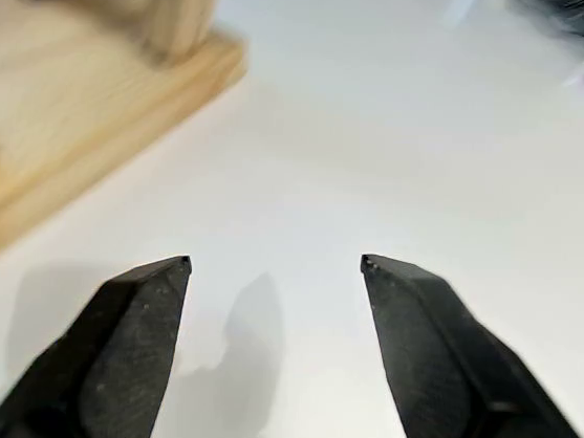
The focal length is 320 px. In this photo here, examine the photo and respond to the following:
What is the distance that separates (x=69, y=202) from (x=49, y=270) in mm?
34

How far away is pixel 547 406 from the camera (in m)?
0.052

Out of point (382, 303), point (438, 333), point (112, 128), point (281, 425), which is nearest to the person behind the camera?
point (438, 333)

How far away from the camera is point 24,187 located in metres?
0.128

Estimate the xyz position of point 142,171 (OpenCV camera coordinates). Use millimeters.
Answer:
(-77, -24, 165)

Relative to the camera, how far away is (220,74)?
207 mm

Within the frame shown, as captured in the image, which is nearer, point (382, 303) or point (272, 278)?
point (382, 303)

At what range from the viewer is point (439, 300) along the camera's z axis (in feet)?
0.217

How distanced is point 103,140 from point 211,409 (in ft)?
0.424

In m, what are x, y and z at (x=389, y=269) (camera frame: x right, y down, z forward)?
(0.026, 0.014, 0.084)

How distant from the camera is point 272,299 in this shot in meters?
0.144

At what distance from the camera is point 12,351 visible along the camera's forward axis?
0.109 m

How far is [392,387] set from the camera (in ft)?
0.263

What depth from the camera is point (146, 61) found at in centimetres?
18.6

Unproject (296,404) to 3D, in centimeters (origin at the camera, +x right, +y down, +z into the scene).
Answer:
(0.2, 7.5, 12.2)

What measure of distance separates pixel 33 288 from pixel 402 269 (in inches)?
5.41

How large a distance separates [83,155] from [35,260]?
5.0cm

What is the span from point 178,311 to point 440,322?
73 mm

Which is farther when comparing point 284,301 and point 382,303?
point 284,301

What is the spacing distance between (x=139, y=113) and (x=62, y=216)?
63 millimetres

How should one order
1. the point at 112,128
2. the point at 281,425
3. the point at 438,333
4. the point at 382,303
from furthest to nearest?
the point at 112,128
the point at 281,425
the point at 382,303
the point at 438,333

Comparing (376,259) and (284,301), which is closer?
(376,259)

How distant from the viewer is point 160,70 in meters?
0.185
